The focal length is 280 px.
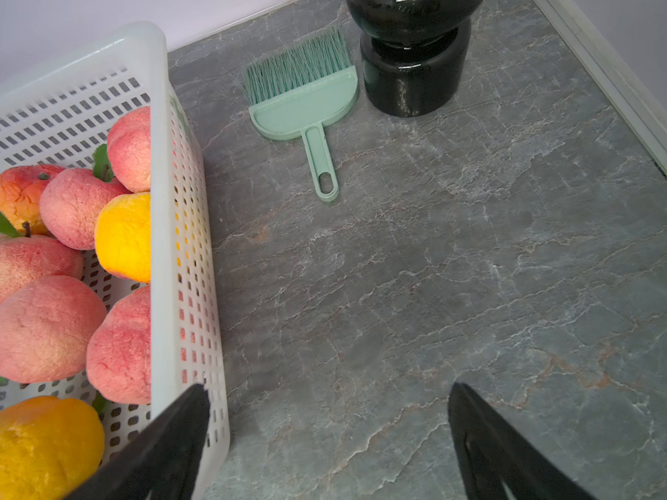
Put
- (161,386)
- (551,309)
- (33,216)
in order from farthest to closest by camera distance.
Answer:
(33,216), (551,309), (161,386)

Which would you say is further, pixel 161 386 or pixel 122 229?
pixel 122 229

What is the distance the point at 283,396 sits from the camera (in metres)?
0.204

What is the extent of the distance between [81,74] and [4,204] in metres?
0.128

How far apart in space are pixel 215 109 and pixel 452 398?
0.350 meters

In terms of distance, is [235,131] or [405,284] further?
[235,131]

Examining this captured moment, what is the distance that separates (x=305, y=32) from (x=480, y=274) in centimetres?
33.1

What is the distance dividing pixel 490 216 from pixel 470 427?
17.3 centimetres

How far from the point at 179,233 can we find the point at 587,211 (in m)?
0.285

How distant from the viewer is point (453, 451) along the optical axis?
6.91 inches

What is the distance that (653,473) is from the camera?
6.18 inches

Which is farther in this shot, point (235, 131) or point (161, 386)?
point (235, 131)

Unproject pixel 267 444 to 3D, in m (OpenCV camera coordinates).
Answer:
(-0.046, 0.125, 0.195)

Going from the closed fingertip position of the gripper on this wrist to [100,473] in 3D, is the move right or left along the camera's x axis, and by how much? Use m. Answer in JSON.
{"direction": "left", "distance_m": 0.048}

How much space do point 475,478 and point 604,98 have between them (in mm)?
294

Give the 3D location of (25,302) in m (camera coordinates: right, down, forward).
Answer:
(-0.218, 0.035, 0.193)

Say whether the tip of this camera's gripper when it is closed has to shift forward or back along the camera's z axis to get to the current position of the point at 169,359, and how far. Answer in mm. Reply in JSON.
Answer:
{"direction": "forward", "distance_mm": 27}

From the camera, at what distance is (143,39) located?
8.43 inches

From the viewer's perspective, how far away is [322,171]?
0.850ft

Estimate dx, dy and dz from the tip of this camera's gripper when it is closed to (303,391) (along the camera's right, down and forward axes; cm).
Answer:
(-2.0, 4.6, 10.6)

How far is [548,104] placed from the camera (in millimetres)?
240

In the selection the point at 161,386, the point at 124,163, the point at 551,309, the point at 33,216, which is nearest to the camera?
the point at 161,386

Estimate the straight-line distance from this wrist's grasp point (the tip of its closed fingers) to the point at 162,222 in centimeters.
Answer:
12.1

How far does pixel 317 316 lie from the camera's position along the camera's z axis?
0.717ft

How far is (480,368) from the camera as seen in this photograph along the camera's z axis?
0.615 feet

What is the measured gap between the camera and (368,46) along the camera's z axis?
235 millimetres

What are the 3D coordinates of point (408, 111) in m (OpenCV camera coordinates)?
(0.069, -0.119, 0.257)
